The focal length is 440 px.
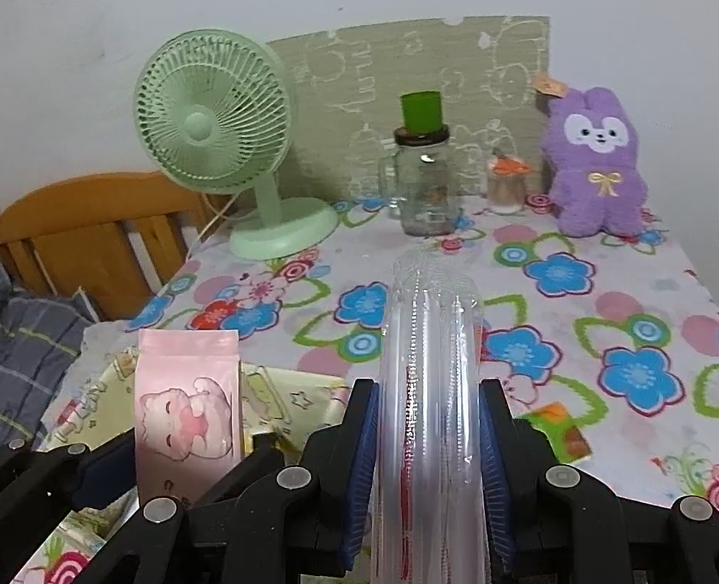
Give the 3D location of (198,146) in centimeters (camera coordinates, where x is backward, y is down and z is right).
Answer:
(-48.2, -16.9, -19.5)

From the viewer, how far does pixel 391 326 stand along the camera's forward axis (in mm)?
113

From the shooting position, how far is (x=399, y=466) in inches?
3.82

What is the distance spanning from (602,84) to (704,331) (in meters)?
0.399

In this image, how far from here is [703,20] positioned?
412 millimetres

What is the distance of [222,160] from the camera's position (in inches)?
19.61

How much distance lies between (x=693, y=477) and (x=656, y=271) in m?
0.279

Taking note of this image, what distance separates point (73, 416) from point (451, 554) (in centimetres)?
29.2

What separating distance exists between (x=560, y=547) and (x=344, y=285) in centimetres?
46.9

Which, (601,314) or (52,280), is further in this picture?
(52,280)

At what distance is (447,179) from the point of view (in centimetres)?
55.0

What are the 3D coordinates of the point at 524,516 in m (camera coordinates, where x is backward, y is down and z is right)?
(-0.068, 0.041, 0.028)

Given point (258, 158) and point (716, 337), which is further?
point (258, 158)

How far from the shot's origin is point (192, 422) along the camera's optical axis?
13.5 cm

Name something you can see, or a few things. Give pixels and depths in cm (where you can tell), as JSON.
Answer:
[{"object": "wipes", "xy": [186, 411], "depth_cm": 13.6}, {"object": "green desk fan", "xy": [213, 128], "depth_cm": 46.7}, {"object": "clear plastic pack", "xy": [432, 436]}, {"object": "purple plush bunny", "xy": [597, 163], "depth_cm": 48.8}, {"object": "tablecloth", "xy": [608, 307], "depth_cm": 40.1}]

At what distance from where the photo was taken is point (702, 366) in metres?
0.305

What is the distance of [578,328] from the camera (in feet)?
1.270

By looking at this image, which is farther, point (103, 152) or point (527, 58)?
point (103, 152)
